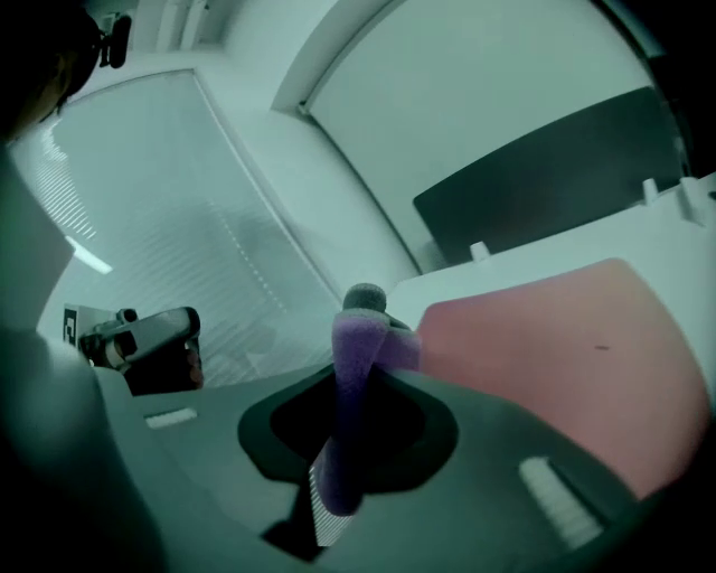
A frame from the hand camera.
Point x=250, y=353 lies at roughly 14.8 inches from the camera.
The soft purple cloth seen at x=351, y=381 is at a depth of 3.5 inches.
The distance from the camera to point x=488, y=359 comes out to 8.1 inches.
Of point x=455, y=244 and point x=378, y=224, the one farther from the camera is point x=378, y=224.
The real-world distance between the soft purple cloth seen at x=351, y=381 and point x=455, y=244 is approximately 19.9 inches.
Relative to the camera, point x=227, y=144 sits at a depth of 17.2 inches.
Point x=225, y=168 is more remote from the camera than point x=378, y=335 by 13.0 inches.
